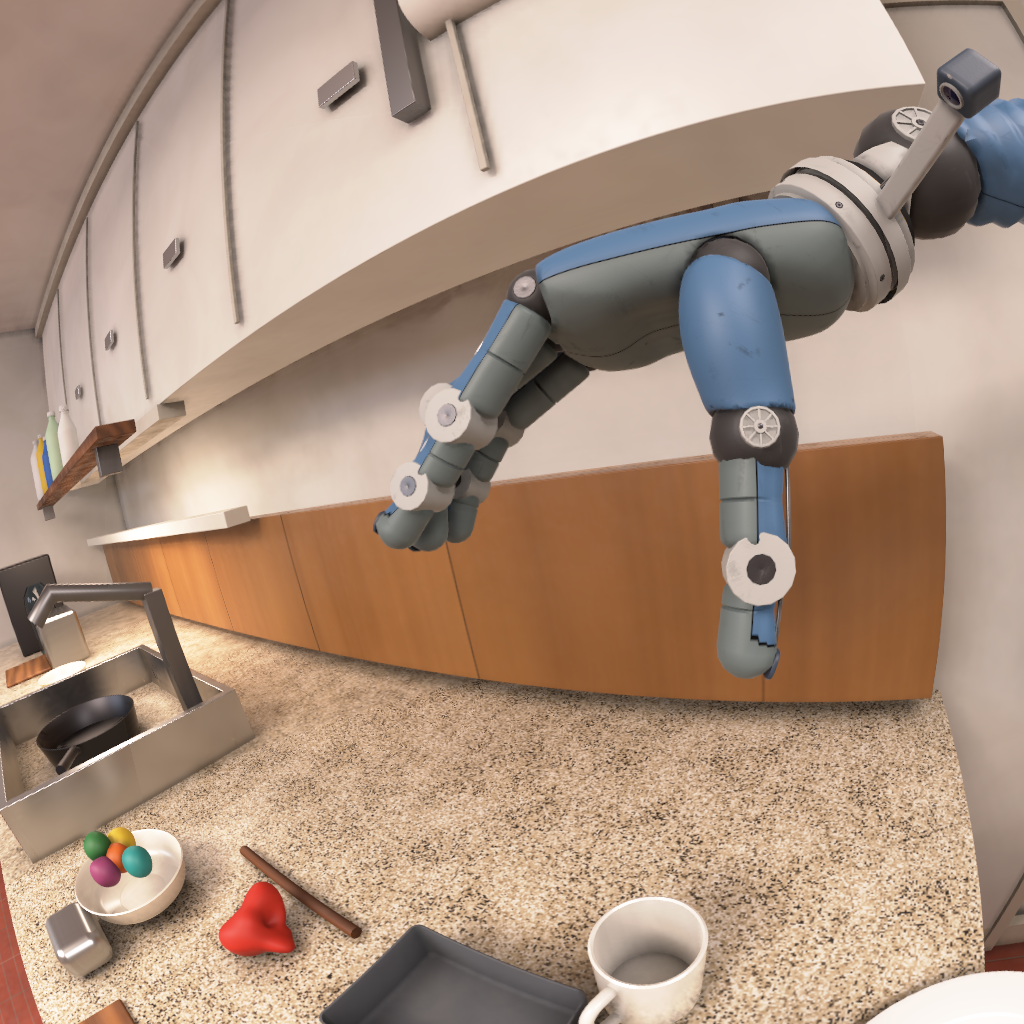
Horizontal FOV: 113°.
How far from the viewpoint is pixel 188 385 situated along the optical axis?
97.6cm

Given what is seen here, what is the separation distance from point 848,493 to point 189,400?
139.6cm

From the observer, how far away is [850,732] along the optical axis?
0.549m

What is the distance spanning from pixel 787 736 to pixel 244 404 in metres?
1.639

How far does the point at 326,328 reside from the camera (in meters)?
0.883

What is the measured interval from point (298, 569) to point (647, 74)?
115.5 cm

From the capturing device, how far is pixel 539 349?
9.63 inches

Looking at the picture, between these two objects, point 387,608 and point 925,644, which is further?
point 387,608

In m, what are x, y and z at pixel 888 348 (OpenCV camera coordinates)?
(0.527, -0.229, 0.567)

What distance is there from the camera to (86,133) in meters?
0.927

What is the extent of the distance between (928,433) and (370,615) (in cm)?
102.4

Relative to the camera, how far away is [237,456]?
61.40 inches

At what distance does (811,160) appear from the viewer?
190 mm

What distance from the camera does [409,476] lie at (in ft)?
0.835

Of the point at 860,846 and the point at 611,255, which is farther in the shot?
the point at 860,846

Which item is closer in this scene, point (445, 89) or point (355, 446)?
point (445, 89)

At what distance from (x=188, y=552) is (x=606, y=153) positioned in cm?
171.0

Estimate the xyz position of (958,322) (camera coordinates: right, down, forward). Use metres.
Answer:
(0.621, -0.264, 0.496)

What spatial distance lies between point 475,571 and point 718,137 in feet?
2.335

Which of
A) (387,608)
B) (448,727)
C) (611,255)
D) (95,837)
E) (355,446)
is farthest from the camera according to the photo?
(355,446)

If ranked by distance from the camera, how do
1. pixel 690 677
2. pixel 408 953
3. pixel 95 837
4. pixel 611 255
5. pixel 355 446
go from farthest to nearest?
pixel 355 446, pixel 690 677, pixel 95 837, pixel 408 953, pixel 611 255

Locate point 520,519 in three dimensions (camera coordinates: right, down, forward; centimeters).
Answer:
(1.3, 1.1, 78.2)

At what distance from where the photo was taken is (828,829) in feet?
1.351
